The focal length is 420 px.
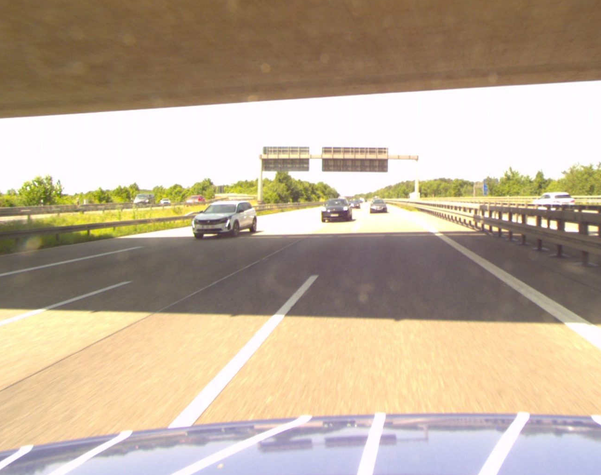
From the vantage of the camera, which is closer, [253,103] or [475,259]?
[475,259]

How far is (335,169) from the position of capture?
2318 inches

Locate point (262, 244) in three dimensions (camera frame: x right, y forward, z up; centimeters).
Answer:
(-127, 1702, -22)

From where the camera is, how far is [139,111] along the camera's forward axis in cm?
1874

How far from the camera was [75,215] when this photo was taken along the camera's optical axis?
1100 inches

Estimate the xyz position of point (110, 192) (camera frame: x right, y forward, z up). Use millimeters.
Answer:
(-26995, 69044, 6992)

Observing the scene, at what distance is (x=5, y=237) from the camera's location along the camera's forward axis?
18.0 metres

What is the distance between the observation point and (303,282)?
8837 mm

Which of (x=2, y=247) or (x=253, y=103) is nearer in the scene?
(x=253, y=103)

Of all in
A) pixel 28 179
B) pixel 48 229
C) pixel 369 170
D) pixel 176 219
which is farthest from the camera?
pixel 369 170

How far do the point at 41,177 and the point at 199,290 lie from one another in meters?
49.9

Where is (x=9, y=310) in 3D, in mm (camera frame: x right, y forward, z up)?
(-4691, 8298, -1159)

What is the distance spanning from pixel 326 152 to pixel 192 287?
2030 inches

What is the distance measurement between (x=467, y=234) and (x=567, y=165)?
158 ft

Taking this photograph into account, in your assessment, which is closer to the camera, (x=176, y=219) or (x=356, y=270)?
(x=356, y=270)

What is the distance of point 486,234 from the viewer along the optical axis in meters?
16.2

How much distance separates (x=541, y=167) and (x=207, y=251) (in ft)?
216

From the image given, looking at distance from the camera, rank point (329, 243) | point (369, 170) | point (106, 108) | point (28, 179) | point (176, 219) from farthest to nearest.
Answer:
point (369, 170) → point (28, 179) → point (176, 219) → point (106, 108) → point (329, 243)

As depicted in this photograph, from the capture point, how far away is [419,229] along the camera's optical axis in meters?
20.0

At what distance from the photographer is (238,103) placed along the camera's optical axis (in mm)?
16642

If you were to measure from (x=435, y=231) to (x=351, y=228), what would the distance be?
5468 millimetres

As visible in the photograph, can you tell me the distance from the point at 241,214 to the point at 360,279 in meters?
12.6

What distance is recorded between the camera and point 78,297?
9.01 meters
